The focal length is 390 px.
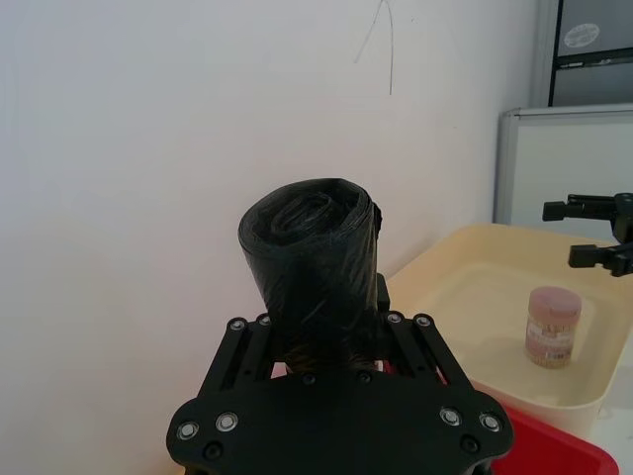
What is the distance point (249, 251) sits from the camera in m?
0.123

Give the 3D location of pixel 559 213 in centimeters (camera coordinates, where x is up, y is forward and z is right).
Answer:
(2.4, 36.8, 23.3)

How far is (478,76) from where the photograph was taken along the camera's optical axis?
2.197 ft

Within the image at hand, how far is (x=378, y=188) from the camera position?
19.60 inches

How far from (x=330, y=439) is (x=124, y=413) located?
244mm

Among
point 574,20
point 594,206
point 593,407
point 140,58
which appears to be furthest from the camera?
point 574,20

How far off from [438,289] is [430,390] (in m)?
0.543

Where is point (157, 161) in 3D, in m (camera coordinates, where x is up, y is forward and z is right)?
(0.053, 0.268, -0.109)

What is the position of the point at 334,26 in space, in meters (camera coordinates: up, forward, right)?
(0.208, 0.378, 0.019)

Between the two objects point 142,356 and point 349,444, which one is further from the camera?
point 142,356

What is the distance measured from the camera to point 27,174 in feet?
0.693

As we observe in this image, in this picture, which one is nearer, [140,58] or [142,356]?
[140,58]

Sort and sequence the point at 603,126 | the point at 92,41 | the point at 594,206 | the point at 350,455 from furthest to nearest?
the point at 603,126
the point at 594,206
the point at 92,41
the point at 350,455

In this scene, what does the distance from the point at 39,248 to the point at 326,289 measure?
189 mm

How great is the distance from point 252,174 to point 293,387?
0.248 m

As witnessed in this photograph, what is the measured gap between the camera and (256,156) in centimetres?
33.6

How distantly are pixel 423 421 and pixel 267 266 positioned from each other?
0.062 m

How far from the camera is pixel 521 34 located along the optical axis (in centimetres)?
79.7

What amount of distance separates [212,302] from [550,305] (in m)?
0.350

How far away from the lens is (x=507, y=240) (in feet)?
2.139

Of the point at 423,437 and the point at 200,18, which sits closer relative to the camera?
the point at 423,437

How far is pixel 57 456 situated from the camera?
0.251 meters

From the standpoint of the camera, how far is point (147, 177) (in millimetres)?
265
